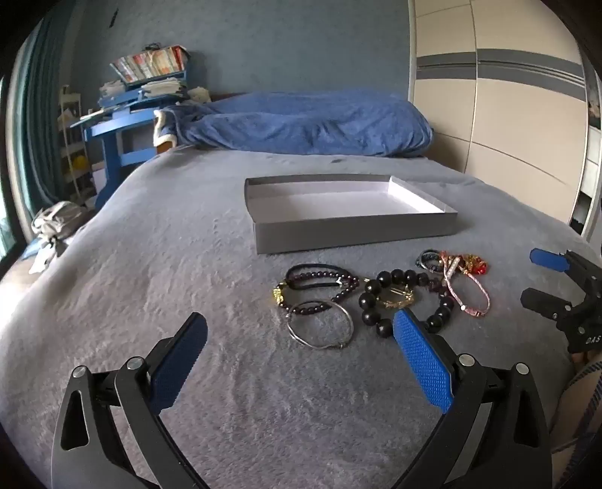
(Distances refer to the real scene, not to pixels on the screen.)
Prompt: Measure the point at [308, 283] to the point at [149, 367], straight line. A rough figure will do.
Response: Straight line: 6 inches.

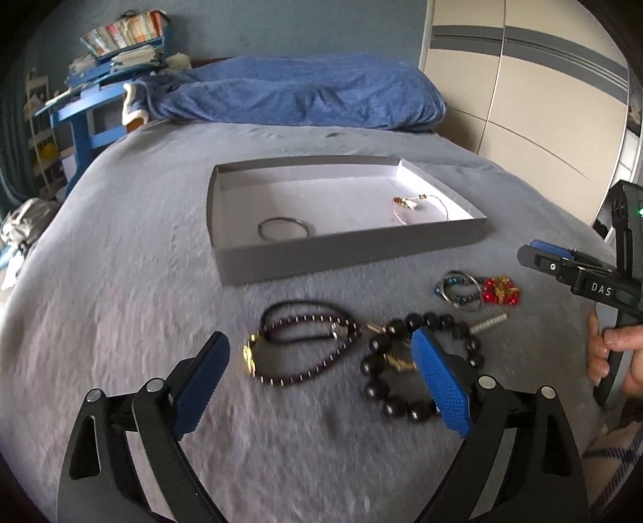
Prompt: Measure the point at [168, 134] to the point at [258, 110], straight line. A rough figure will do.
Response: Straight line: 14 inches.

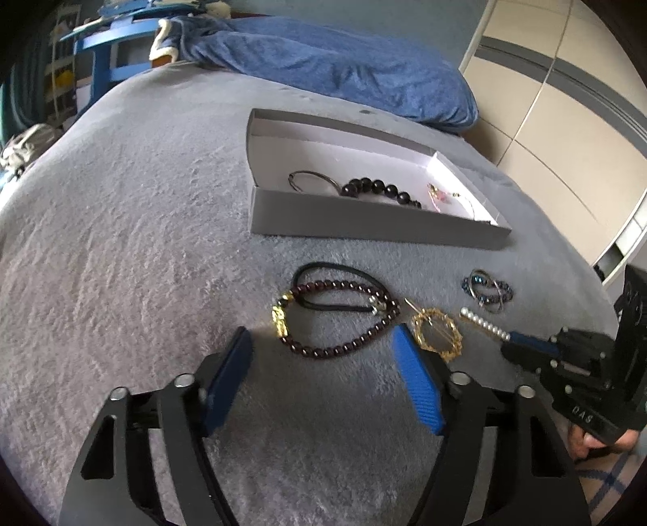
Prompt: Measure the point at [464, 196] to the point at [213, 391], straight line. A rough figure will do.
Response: Straight line: 14 inches.

